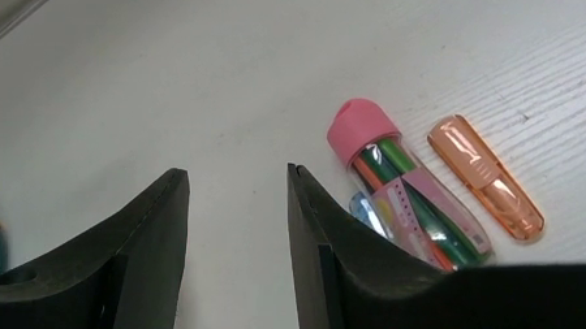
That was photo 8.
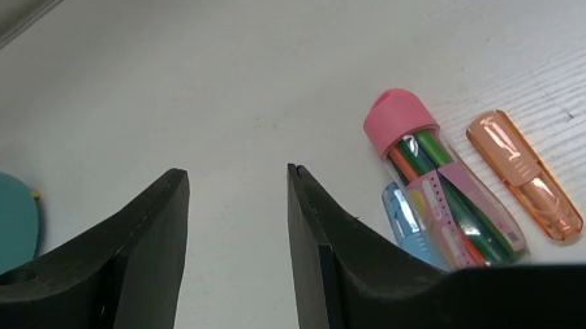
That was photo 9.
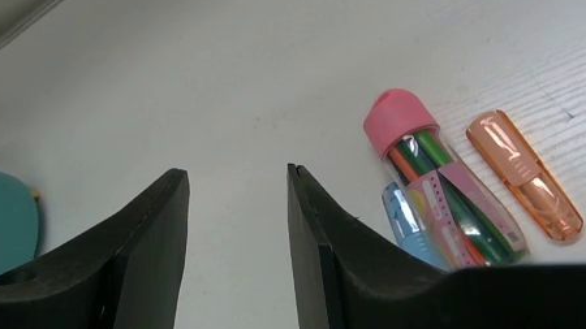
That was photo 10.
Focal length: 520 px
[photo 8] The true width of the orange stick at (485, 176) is 1 in.
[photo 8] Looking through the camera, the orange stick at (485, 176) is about 12 in away.
